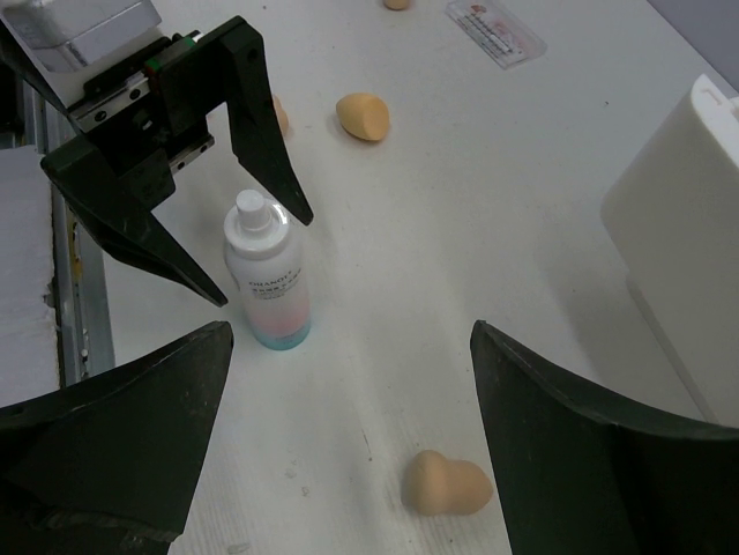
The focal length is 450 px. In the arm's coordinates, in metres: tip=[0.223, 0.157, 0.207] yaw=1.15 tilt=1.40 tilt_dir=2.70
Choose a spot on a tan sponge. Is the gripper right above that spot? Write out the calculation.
Tan sponge: pixel (448, 483)
Where the gripper would land: (333, 442)
Offset right in the image ≈ 0.070 m
Offset up in the image ≈ -0.029 m
Image right, in the arm's axes = (cos(yaw), sin(yaw)) = (cos(1.15), sin(1.15)) = (0.408, 0.913)
Image up, in the arm's axes = (-sin(yaw), cos(yaw)) = (-0.913, 0.408)
Move = offset right × image right + offset up × image up = 0.070 × (0.408, 0.913) + (-0.029) × (-0.913, 0.408) = (0.055, 0.052) m
Goal = tip + move = (0.223, 0.157) + (0.055, 0.052) = (0.278, 0.209) m
Distance to move = √(0.055² + 0.052²) = 0.076 m
Lined up (within 0.02 m)? 0.076 ≥ 0.02, so no
